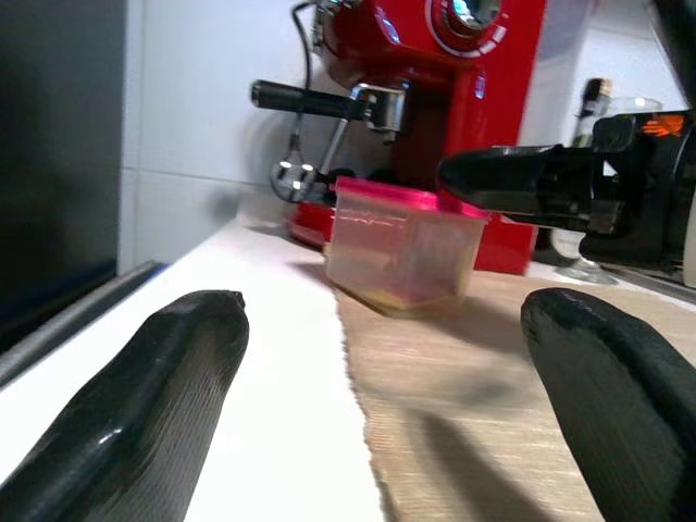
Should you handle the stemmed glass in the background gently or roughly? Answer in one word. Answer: Gently
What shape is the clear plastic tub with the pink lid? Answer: It is boxy, with flat sides that taper slightly towards the bottom.
Which is more close to camera, the spot located at (402, 256) or the point at (624, 479)? Answer: The point at (624, 479).
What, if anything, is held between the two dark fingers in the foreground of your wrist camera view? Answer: Nothing is held between those two fingers; the gap between them is empty.
